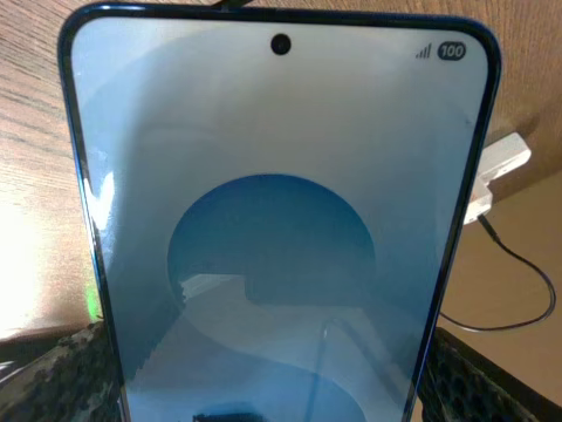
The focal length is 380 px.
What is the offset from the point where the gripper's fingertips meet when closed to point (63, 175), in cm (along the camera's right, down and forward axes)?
(-11.1, -5.2, 9.9)

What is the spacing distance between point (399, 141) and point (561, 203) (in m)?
0.826

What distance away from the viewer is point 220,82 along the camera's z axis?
6.7cm

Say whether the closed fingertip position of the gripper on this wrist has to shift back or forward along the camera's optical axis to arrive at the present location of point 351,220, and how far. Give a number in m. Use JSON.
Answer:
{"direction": "back", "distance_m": 0.017}

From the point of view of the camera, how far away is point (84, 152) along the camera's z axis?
71 millimetres

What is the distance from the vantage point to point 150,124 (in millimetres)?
70

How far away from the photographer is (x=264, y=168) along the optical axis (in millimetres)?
74

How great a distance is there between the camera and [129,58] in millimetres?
65

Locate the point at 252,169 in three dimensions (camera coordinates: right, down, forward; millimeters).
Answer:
(-6, -8, 74)

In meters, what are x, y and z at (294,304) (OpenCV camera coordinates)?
(0.003, 0.021, 0.086)

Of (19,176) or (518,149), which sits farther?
(518,149)

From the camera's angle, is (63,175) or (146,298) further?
(63,175)

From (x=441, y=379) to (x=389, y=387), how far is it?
1.5 cm

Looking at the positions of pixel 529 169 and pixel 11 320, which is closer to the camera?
pixel 11 320

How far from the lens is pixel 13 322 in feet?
1.146

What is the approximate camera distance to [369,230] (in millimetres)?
79

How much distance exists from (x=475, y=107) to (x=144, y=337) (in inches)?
3.35

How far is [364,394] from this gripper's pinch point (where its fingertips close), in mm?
26

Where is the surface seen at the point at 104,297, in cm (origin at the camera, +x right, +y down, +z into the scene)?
(-4.0, 1.9, 8.5)

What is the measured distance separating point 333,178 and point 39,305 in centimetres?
35.8

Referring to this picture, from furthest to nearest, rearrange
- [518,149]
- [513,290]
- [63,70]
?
[513,290] → [518,149] → [63,70]

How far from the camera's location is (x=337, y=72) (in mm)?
66

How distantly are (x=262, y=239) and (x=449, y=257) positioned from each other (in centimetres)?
4.0

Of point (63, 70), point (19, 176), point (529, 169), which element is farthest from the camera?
point (529, 169)

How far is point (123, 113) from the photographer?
69 mm

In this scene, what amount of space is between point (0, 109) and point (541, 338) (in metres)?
0.847

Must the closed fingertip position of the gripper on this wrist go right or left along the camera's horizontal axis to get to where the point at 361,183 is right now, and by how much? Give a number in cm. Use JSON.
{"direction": "right", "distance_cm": 1.8}
